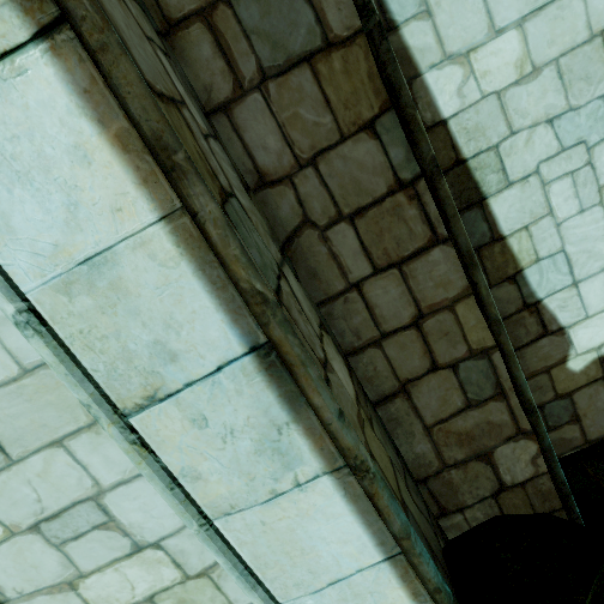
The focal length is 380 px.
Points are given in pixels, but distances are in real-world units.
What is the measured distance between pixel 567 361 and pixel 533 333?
448mm

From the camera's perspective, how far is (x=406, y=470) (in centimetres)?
266

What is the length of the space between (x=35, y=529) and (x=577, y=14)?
4320 millimetres

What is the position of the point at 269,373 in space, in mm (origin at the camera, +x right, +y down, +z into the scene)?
(-107, 233, 1310)

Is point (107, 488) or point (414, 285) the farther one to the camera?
point (414, 285)

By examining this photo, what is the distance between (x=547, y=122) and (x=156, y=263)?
2.87 meters

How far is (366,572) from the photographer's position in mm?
1658

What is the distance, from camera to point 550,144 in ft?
8.67

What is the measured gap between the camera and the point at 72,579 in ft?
6.90

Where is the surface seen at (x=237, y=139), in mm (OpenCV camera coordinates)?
(-333, -856, 1968)

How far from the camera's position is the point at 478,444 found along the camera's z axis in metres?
2.72

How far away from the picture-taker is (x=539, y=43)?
7.89ft

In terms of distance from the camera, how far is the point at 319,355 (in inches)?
65.0

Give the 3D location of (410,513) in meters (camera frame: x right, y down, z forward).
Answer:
(0.53, 1.01, 1.91)

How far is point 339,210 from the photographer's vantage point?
2110 mm

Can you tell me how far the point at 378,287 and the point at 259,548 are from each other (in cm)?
140

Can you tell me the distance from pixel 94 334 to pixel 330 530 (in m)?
1.14

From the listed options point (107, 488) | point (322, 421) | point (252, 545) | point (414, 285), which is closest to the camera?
point (322, 421)

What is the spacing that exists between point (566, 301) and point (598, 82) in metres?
1.65

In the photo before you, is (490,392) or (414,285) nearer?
(414,285)

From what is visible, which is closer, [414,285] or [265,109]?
[265,109]

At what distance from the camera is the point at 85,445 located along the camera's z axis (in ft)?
5.91

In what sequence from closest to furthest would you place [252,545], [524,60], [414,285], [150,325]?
[150,325]
[252,545]
[414,285]
[524,60]
